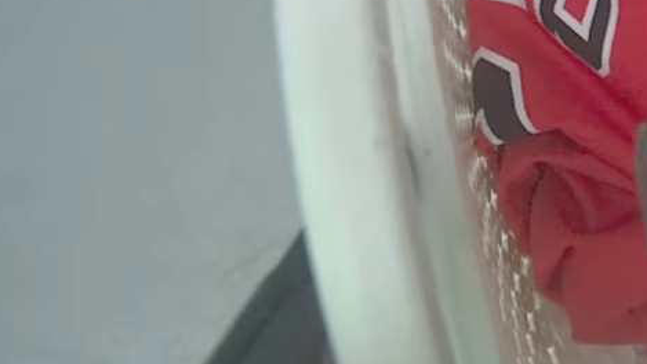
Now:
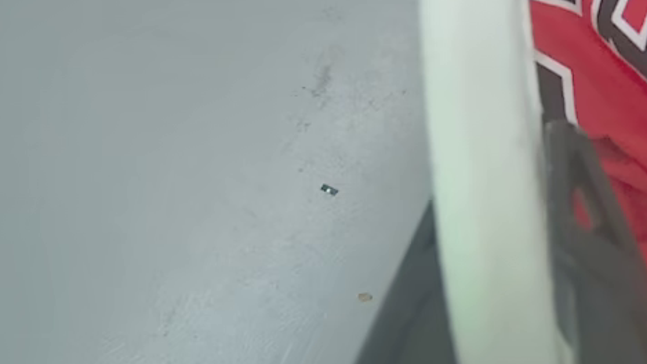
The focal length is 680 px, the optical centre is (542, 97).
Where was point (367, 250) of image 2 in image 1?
hidden
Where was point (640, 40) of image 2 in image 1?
[583, 30]
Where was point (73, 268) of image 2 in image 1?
[54, 297]
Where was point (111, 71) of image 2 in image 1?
[76, 100]
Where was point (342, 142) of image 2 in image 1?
hidden
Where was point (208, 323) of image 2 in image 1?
[191, 343]
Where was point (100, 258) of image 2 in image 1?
[79, 286]
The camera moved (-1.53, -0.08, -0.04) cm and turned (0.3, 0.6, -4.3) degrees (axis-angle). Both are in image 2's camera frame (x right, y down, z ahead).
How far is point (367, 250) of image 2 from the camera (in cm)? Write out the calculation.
In image 1: hidden, so can't triangulate
Depth: about 23.7 cm
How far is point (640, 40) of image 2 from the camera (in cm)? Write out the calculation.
In image 1: (583, 30)
Lens distortion: small
Without the rotation = (583, 30) rotated by (-0.3, -0.6, 4.3) degrees = (581, 37)
Shift in x = 581 - 640 = -59 px
Pixels from centre = 581 - 542 = 39 px
Depth = (focal length * move right - pixels from centre * move ahead) / shift = (680 * (-1.53) - 39 * (-0.04)) / (-59) = (-1040.4 - (-1.56)) / (-59) = -1038.84 / (-59) = 17.6 cm
